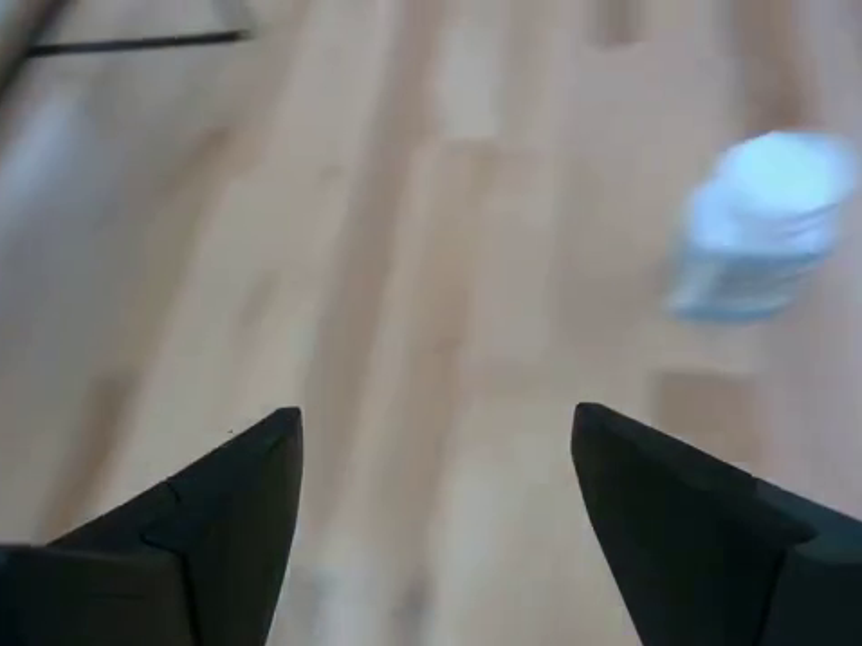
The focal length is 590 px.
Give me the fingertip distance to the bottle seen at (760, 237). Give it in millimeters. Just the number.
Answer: 184
